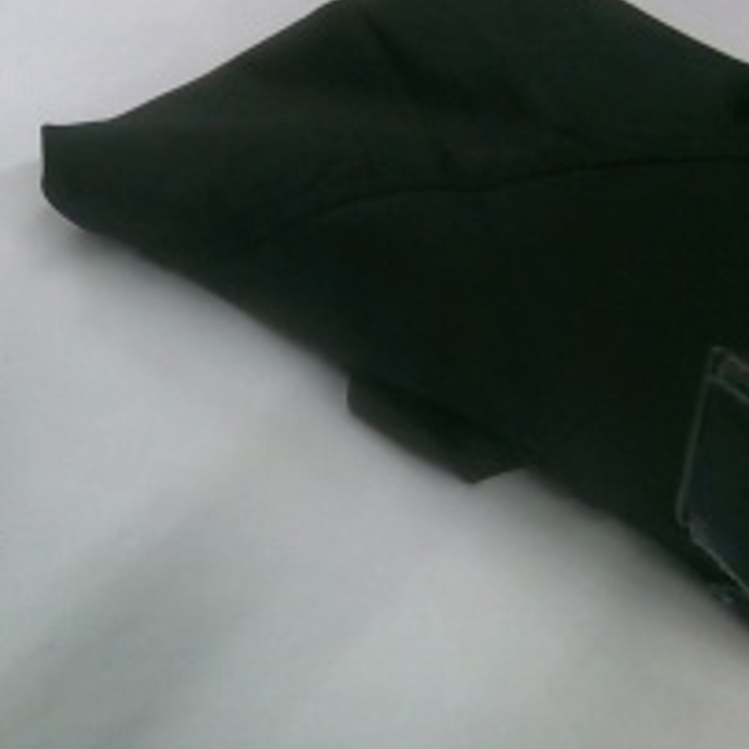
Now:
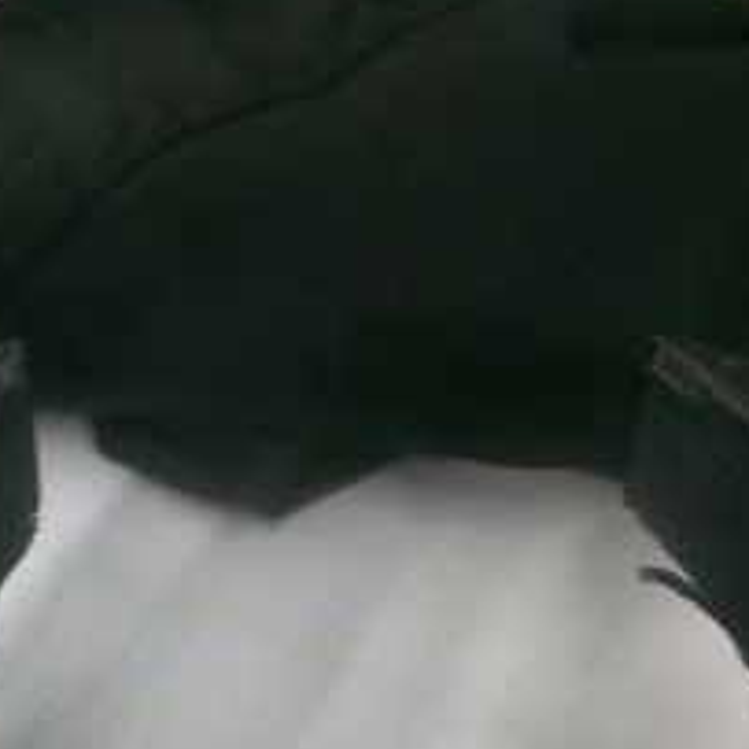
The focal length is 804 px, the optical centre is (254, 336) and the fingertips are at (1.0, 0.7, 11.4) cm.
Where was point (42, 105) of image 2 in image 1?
[280, 134]
